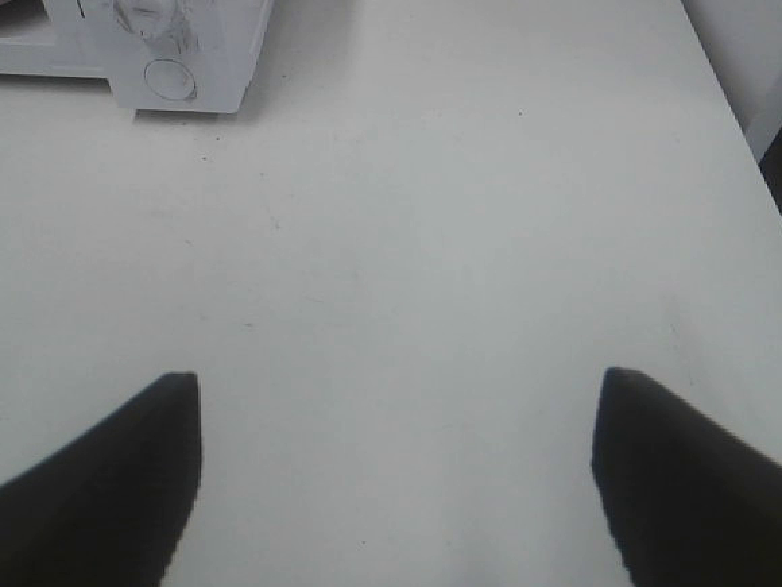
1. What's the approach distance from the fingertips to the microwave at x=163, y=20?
Ignoring sideways offset, the microwave at x=163, y=20 is ahead of the fingertips along the gripper's pointing direction by 0.362 metres.
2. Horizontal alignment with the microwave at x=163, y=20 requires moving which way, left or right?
From the hand's current position, the microwave at x=163, y=20 is to the left.
